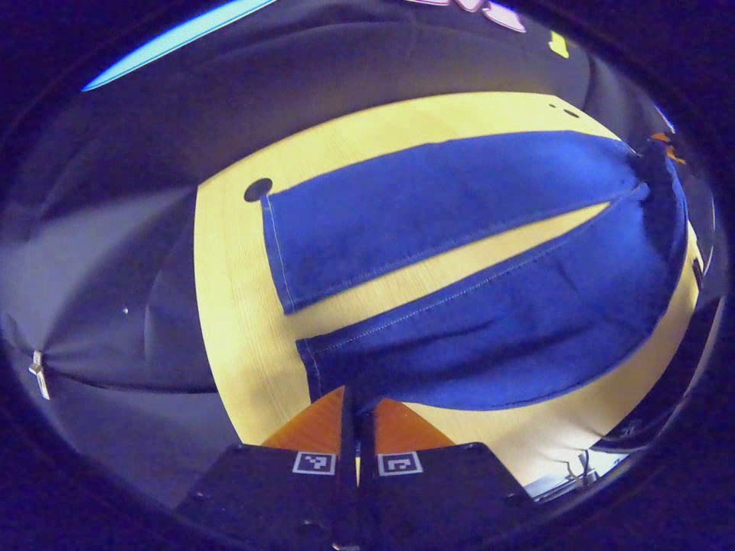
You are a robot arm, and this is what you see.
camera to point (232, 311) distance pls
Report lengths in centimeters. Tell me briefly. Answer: That's 29.2 centimeters.
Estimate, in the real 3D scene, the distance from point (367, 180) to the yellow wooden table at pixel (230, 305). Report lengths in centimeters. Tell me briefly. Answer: About 28.2 centimeters.
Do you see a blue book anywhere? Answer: No.
